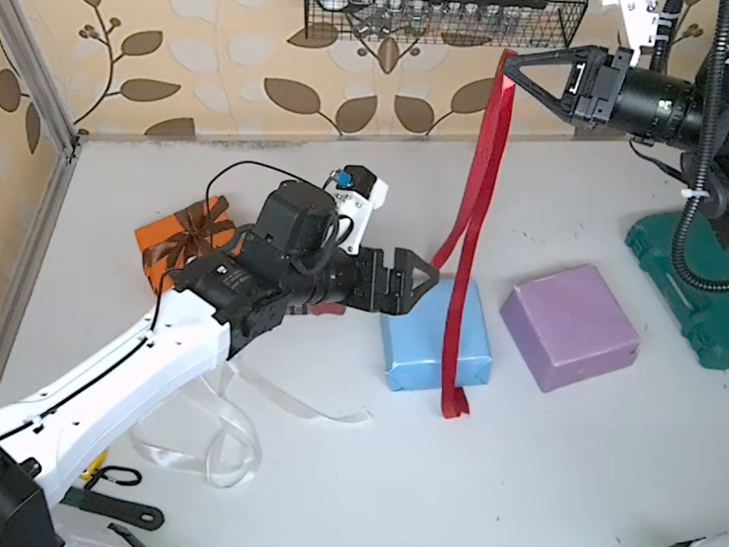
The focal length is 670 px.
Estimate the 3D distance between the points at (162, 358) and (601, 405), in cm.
67.6
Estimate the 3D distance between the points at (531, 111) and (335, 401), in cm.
63.3
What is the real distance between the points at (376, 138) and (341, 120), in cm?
7.4
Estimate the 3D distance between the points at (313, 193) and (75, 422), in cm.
27.4
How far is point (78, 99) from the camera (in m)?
1.211
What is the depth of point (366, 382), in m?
0.924
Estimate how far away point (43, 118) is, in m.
1.200
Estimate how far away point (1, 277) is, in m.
1.081
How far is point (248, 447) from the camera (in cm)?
86.8
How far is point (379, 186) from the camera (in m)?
0.712
